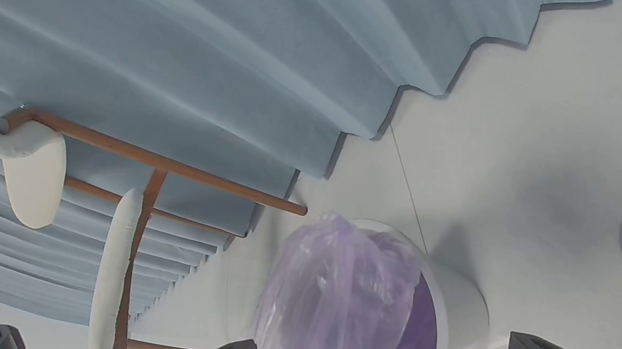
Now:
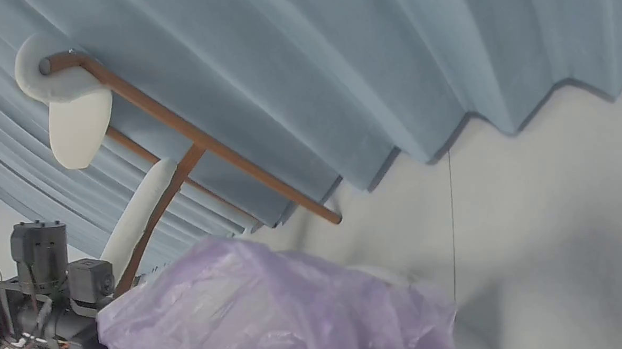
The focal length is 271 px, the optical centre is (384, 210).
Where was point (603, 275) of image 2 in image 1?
[545, 194]
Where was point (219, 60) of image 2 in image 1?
[165, 85]
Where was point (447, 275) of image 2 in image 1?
[414, 230]
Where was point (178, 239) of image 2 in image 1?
[153, 277]
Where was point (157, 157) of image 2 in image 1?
[119, 196]
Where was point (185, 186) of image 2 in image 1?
[152, 217]
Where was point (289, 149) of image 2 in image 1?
[244, 157]
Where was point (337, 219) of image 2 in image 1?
[303, 210]
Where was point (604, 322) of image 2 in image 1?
[557, 232]
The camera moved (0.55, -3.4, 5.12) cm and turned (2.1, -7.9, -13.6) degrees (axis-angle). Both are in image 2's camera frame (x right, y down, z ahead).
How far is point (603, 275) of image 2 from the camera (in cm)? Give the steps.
Same point in image 1: (545, 194)
Lens distortion: too large to triangulate
Depth: about 30.2 cm
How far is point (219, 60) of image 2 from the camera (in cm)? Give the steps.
Same point in image 1: (165, 85)
Lens distortion: too large to triangulate
Depth: about 38.5 cm
